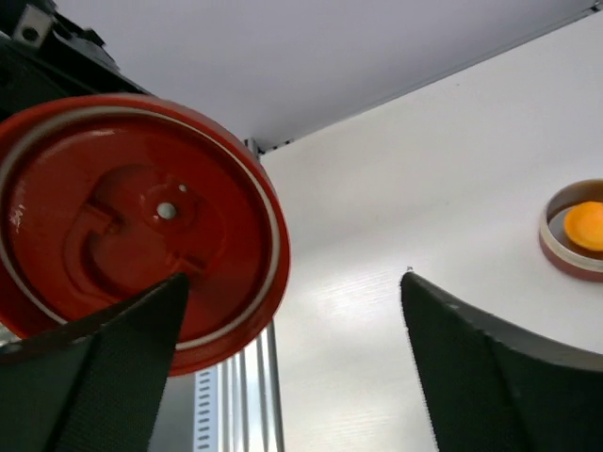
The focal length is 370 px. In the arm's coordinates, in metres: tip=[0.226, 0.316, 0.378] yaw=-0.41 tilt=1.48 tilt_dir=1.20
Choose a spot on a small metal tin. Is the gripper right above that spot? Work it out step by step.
Small metal tin: pixel (558, 262)
Spot straight below the gripper: (413, 411)
Offset right in the image ≈ 0.196 m
Offset up in the image ≈ 0.142 m
Image right, in the arm's axes = (cos(yaw), sin(yaw)) = (cos(-0.41), sin(-0.41)) = (0.917, -0.399)
Image up, in the arm's axes = (-sin(yaw), cos(yaw)) = (0.399, 0.917)
Move = offset right × image right + offset up × image up = 0.196 × (0.917, -0.399) + 0.142 × (0.399, 0.917) = (0.236, 0.052) m
Target = tip + move = (0.226, 0.316) + (0.236, 0.052) = (0.462, 0.368) m
Length of the move = √(0.236² + 0.052²) = 0.242 m
Lined up (within 0.02 m)? 0.242 ≥ 0.02, so no
